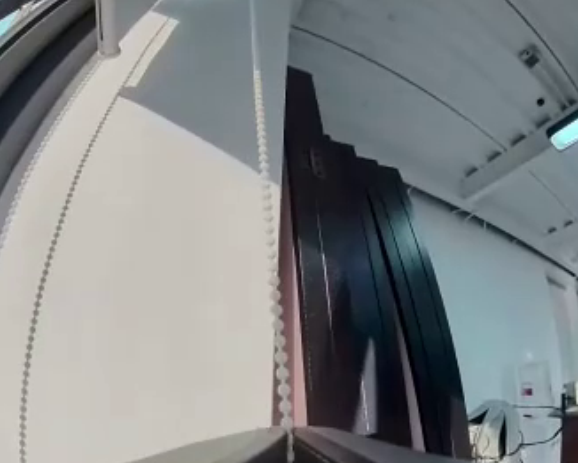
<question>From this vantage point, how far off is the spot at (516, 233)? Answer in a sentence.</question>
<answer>Relative to the camera, the spot at (516, 233) sits at a depth of 105.8 in.</answer>
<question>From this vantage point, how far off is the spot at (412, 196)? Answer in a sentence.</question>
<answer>Relative to the camera, the spot at (412, 196) sits at a depth of 88.1 in.</answer>
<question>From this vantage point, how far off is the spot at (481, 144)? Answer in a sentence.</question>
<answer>Relative to the camera, the spot at (481, 144) sits at a depth of 74.2 in.</answer>
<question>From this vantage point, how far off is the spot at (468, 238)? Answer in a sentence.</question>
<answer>Relative to the camera, the spot at (468, 238) sits at a depth of 92.2 in.</answer>
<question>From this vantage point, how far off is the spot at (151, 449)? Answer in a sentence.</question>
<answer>Relative to the camera, the spot at (151, 449) sits at a depth of 5.0 in.</answer>
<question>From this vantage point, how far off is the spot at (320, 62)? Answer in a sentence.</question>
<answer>Relative to the camera, the spot at (320, 62) sits at a depth of 58.7 in.</answer>
